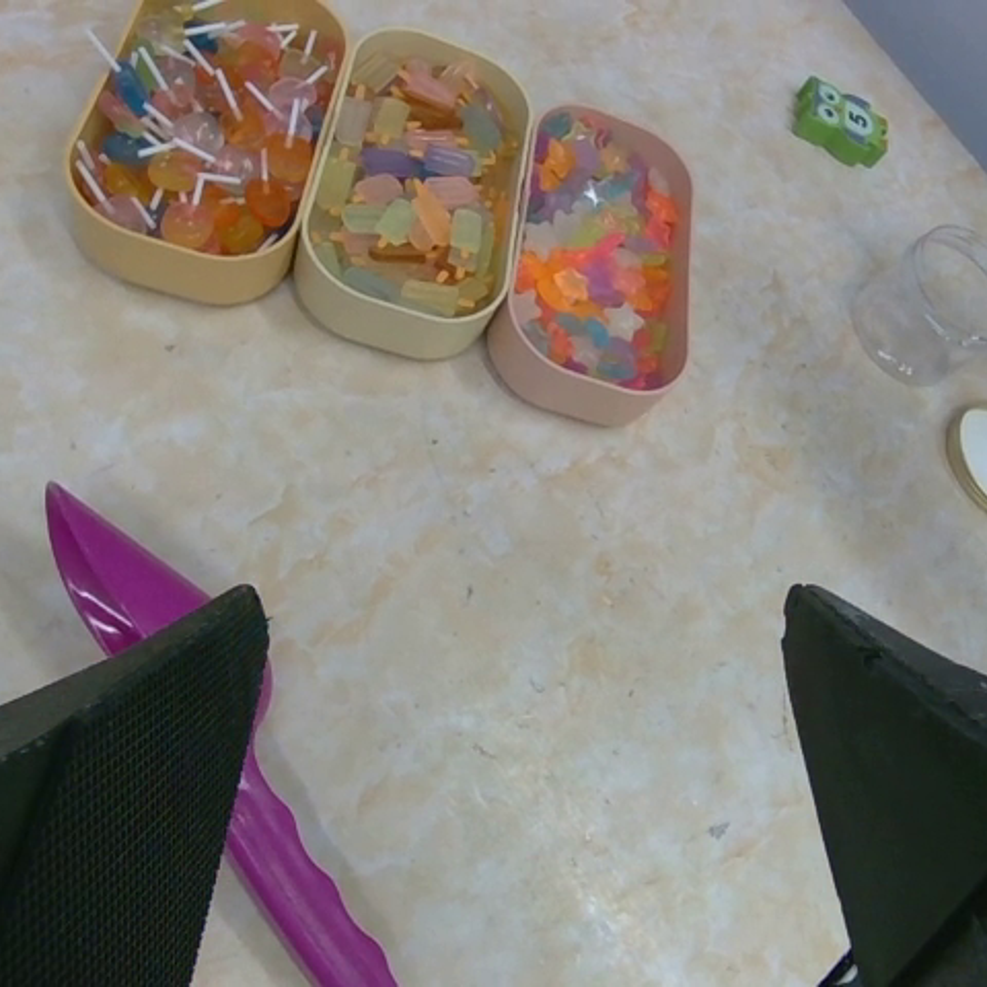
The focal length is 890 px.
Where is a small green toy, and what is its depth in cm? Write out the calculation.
Position in the image: (839, 124)
Endpoints: (796, 96), (885, 151)
Size in pixels = sqrt((885 - 796)^2 + (151 - 96)^2) = 105 px
Physical size ≈ 7.7 cm
Depth = focal length * physical size / size in pixels = 890 * 7.7 / 105 = 65.3 cm
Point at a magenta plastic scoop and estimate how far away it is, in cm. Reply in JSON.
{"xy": [130, 595], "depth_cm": 30.8}
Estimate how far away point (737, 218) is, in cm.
58.4
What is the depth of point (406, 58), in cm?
49.1
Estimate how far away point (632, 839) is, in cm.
38.9
